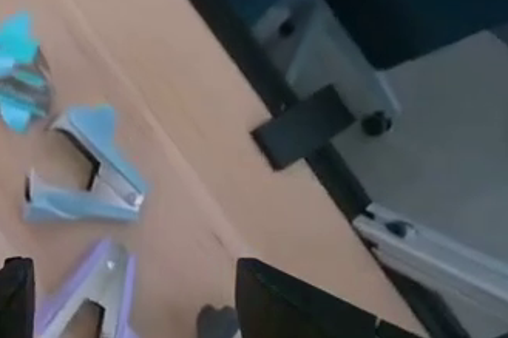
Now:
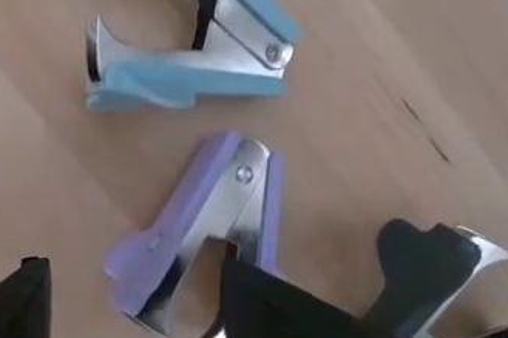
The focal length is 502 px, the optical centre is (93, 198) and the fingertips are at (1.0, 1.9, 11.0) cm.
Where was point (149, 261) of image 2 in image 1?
[49, 311]
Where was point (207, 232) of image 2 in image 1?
[86, 296]
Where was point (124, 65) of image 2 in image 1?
[45, 194]
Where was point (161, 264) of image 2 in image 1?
[56, 313]
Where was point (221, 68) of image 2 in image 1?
[102, 202]
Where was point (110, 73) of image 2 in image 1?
[36, 197]
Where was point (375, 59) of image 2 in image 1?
[196, 207]
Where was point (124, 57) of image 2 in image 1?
[46, 190]
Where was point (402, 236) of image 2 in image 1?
[208, 314]
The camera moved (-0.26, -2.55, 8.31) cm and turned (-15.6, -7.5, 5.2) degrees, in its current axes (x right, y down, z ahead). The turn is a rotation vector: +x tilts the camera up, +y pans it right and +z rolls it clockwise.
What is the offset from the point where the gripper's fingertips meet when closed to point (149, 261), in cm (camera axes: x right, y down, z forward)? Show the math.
Match in image 1: (49, 311)
Lens distortion: small
With the camera's turn undone = (49, 311) rotated by (15.6, 7.5, -5.2) degrees = (119, 173)
Parallax in y = 173 - 261 = -88 px
Pixels from centre = 173 - 198 = -25 px
Depth = (focal length * move down - pixels from centre * move ahead) / parallax = (502 * (-2.55) - (-25) * 8.31) / (-88) = (-1280.1 - (-207.75)) / (-88) = -1072.35 / (-88) = 12.2 cm
Right of the camera = (x - centre x) * depth / focal length = (149 - 93) * 12.2 / 502 = 1.4 cm
Down from the camera = (y - centre y) * depth / focal length = (261 - 198) * 12.2 / 502 = 1.5 cm
Offset = (right, down, depth) - fingertips = (1.4, 1.5, 12.2) - (1.0, 1.9, 11.0) = (0.4, -0.4, 1.2) cm
Between the fingers? maybe
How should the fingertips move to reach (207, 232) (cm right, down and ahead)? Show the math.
Match in image 1: (86, 296)
Lens distortion: small
With the camera's turn undone = (86, 296) rotated by (15.6, 7.5, -5.2) degrees = (155, 155)
Parallax in y = 155 - 232 = -77 px
Pixels from centre = 155 - 198 = -43 px
Depth = (focal length * move down - pixels from centre * move ahead) / parallax = (502 * (-2.55) - (-43) * 8.31) / (-77) = (-1280.1 - (-357.33)) / (-77) = -922.77 / (-77) = 12.0 cm
Right of the camera = (x - centre x) * depth / focal length = (207 - 93) * 12.0 / 502 = 2.7 cm
Down from the camera = (y - centre y) * depth / focal length = (232 - 198) * 12.0 / 502 = 0.8 cm
Offset = (right, down, depth) - fingertips = (2.7, 0.8, 12.0) - (1.0, 1.9, 11.0) = (1.7, -1.1, 1.0) cm
Between the fingers? maybe
